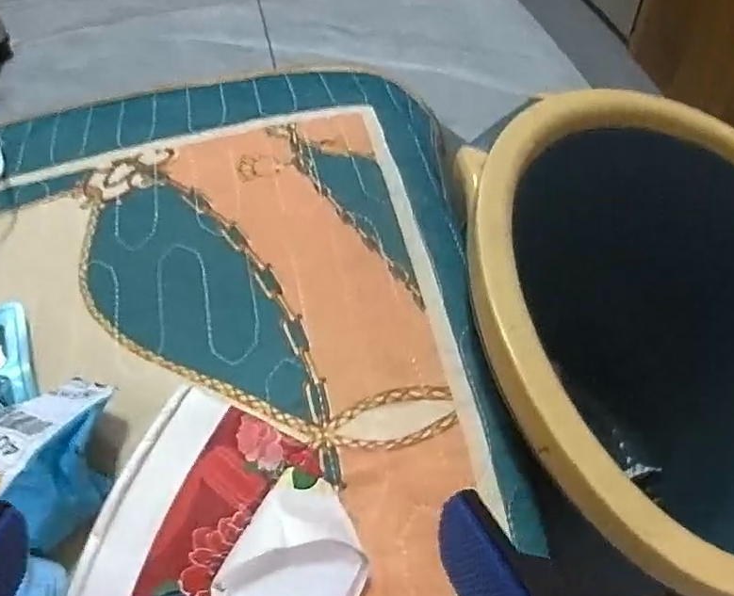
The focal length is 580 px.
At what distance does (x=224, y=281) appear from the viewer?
23.3 centimetres

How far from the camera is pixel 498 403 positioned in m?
0.205

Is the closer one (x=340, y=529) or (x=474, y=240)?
(x=340, y=529)

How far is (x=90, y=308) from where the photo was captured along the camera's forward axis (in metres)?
0.222

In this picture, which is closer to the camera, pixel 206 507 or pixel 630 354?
pixel 206 507

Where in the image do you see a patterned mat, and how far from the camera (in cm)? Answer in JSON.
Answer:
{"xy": [235, 256], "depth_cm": 24.0}

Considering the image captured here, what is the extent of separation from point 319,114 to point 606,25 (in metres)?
0.597

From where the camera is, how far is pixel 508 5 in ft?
2.912

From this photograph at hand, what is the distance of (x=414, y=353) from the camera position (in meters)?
0.216

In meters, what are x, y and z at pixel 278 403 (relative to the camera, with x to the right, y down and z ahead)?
(-0.031, 0.038, 0.204)

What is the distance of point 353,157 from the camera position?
27.2 cm

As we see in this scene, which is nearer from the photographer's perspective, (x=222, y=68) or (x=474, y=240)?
(x=474, y=240)

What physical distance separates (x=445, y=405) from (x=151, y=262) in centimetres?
13.5

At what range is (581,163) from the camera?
29.3 centimetres

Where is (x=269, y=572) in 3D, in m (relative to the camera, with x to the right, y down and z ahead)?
(-0.024, 0.074, 0.142)

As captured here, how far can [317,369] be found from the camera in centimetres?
21.2

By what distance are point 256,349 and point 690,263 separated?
11.51 inches

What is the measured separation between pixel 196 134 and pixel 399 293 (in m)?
0.137
